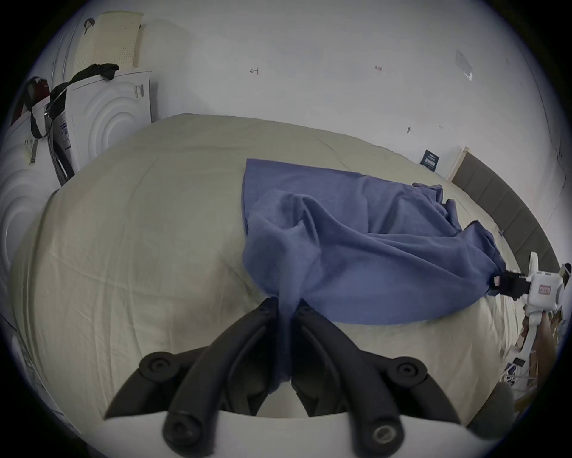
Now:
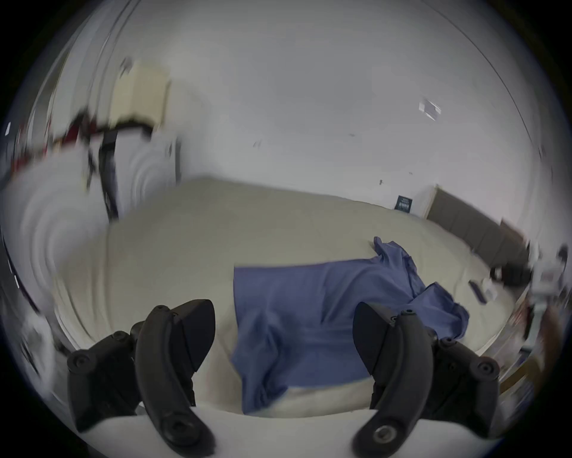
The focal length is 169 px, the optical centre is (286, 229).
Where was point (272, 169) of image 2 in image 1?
[273, 101]
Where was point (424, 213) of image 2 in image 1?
[449, 176]
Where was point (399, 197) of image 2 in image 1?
[426, 151]
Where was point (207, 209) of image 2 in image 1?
[175, 147]
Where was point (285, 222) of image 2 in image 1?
[295, 159]
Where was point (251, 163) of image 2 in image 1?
[245, 94]
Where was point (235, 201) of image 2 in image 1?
[218, 135]
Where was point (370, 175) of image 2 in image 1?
[396, 120]
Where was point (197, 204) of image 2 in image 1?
[163, 143]
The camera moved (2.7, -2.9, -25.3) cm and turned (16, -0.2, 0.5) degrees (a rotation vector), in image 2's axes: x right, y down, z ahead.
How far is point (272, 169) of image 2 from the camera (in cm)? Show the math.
Match in image 1: (273, 101)
Lens distortion: too large to triangulate
Depth by eye ≈ 115.0 cm
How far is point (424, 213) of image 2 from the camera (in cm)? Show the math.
Match in image 1: (449, 176)
Lens distortion: too large to triangulate
Depth by eye ≈ 125.1 cm
